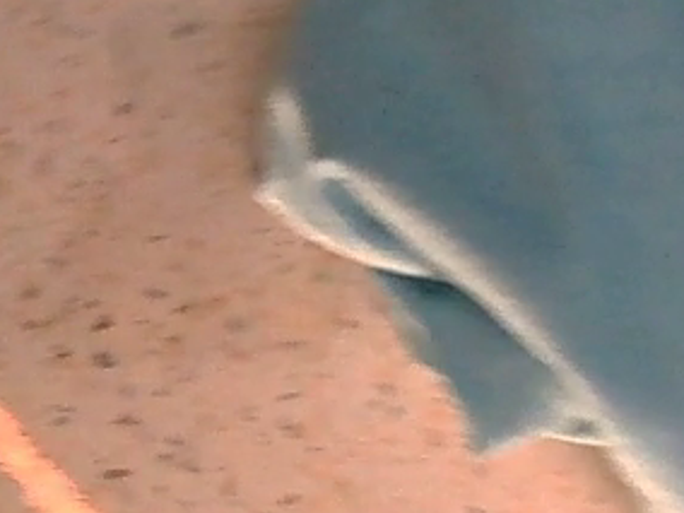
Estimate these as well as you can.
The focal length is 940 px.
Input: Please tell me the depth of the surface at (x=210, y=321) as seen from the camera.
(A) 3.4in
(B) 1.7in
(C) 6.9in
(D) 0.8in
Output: (C)
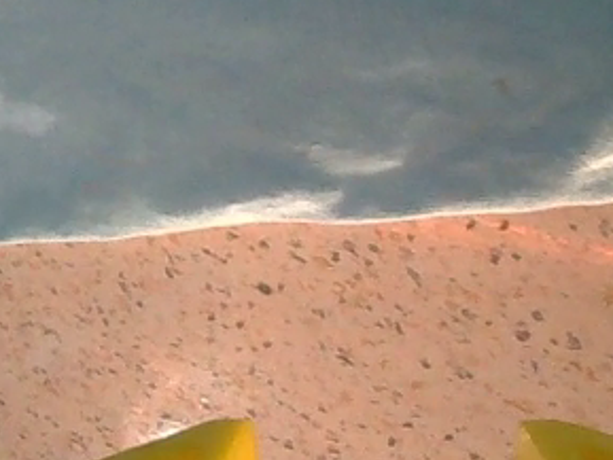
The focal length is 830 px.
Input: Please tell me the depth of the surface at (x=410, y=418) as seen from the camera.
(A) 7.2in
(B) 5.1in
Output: (A)
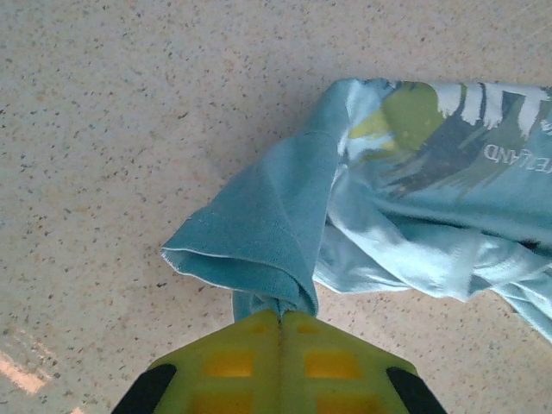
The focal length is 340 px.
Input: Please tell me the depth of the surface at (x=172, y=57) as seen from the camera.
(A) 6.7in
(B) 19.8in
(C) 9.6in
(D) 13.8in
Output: (C)
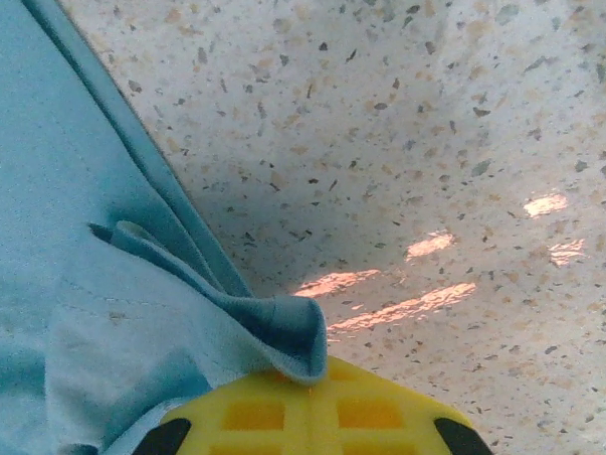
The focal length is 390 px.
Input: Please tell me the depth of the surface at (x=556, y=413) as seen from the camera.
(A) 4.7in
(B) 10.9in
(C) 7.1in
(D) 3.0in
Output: (A)
